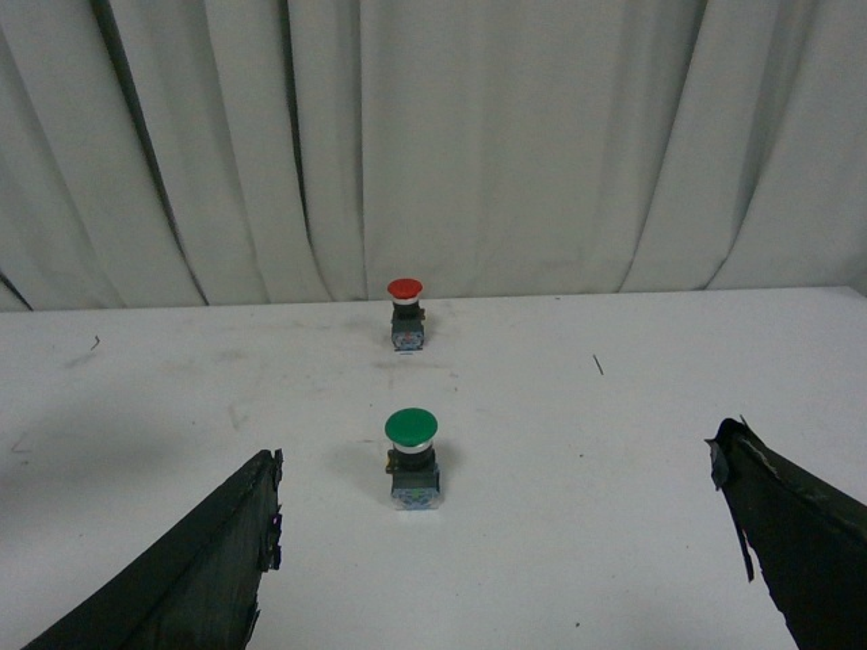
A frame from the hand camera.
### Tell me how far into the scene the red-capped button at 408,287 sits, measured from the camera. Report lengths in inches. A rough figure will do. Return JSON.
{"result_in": 23}

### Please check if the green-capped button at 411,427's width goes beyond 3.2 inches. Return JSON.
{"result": false}

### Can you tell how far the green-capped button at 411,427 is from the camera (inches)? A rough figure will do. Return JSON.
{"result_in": 15}

